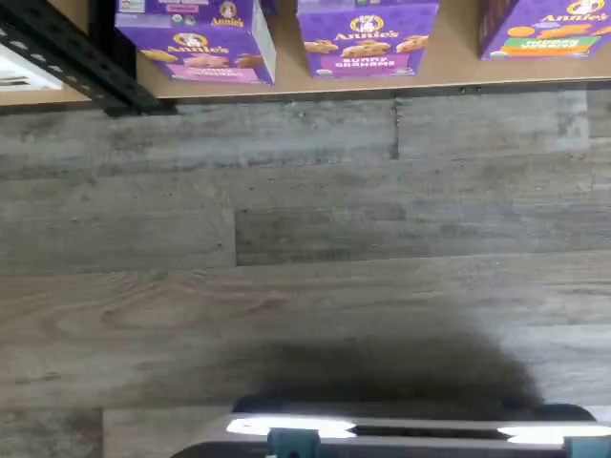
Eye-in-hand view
1. Distance of the spot at pixel <264, 141> from the lens?
0.839 m.
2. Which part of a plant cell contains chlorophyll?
The chloroplast
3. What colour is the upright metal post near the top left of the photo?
The metal post is black.
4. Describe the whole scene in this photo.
Purple boxes of Annie's snacks stand along a tan shelf at the top of the view, beside a black metal post. Below the shelf is a floor of greyish-brown wood-look planks. At the bottom edge, part of the gripper shows with bright white reflections and a shadow on the floor near it.
5. What's the range from the camera to the spot at pixel <333, 142>?
0.831 m.
6. Camera distance of the tan board at <458, 73>?
0.757 m.
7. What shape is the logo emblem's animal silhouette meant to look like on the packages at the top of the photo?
A rabbit
